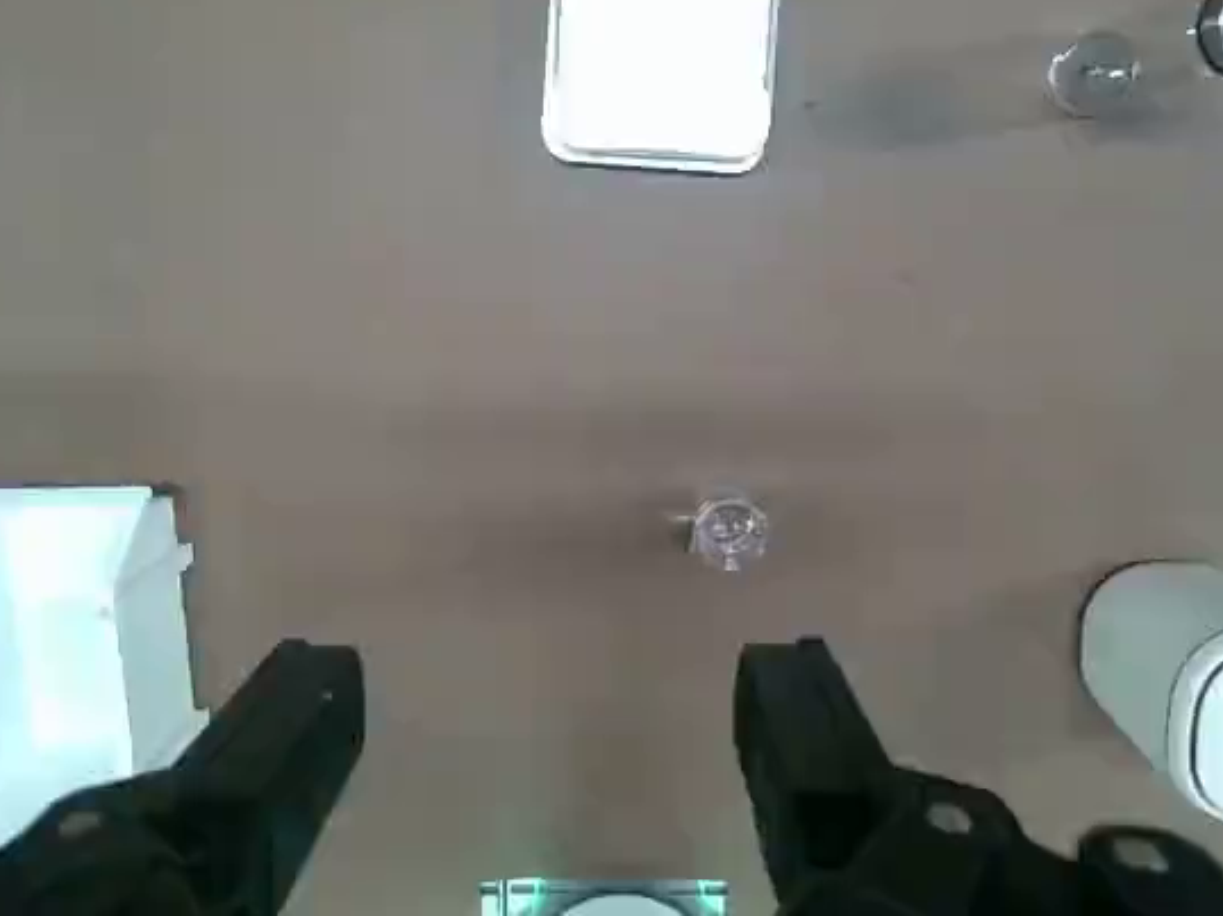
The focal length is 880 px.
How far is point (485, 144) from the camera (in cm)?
60.3
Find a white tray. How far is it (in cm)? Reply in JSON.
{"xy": [26, 655], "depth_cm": 66.3}
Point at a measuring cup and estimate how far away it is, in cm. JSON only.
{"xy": [724, 533], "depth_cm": 65.5}
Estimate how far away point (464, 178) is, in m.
0.607
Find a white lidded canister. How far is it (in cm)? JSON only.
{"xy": [1208, 689], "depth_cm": 53.2}
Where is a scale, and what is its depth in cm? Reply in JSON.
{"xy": [667, 17], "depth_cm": 55.9}
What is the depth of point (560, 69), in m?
0.568
